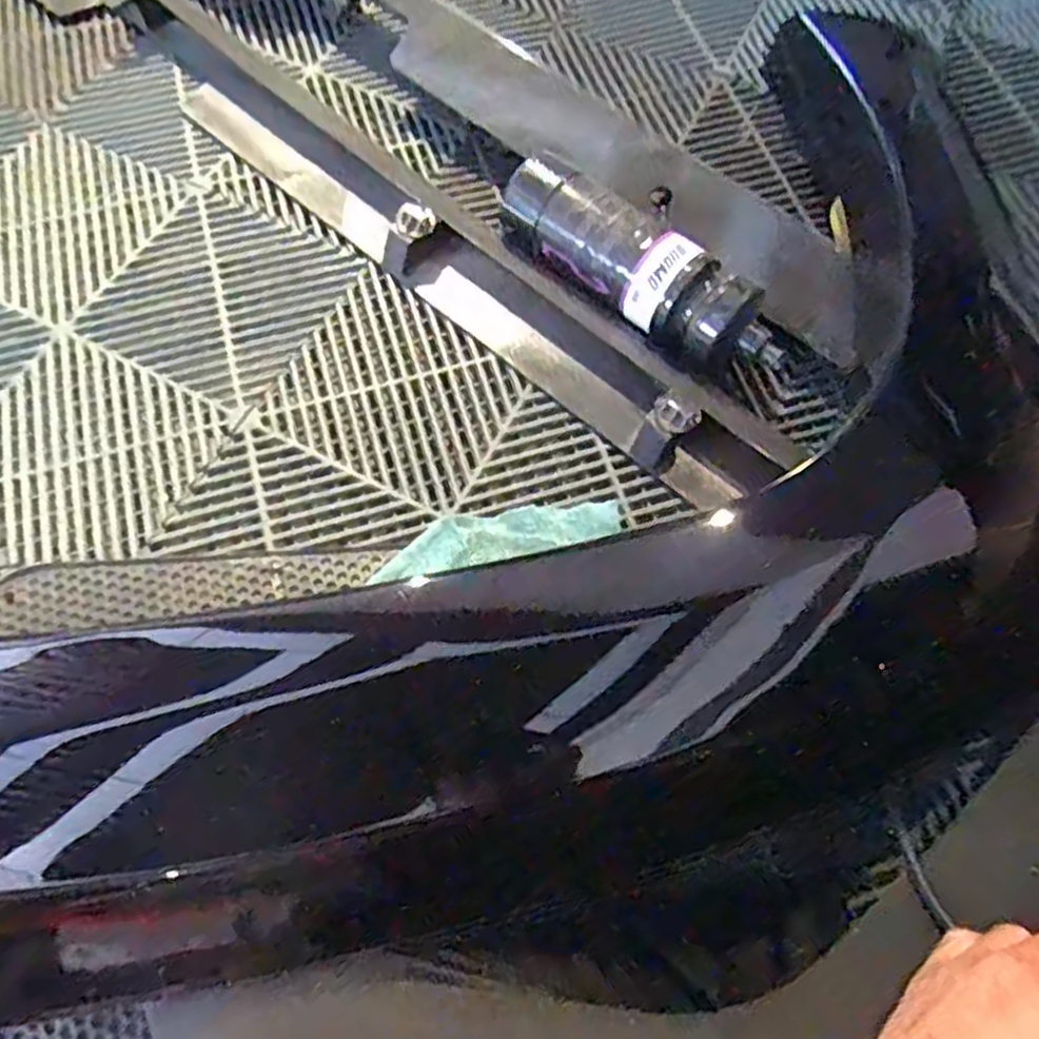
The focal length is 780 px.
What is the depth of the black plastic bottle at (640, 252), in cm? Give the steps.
Edges: (511, 178), (777, 366)
Physical span ≈ 27.5 cm
Span in the image = √((777 − 511)² + (366 − 178)²) = 326 px
Distance from the camera = focal length × physical span / span in the image = 780 × 27.5 / 326 = 65.8 cm
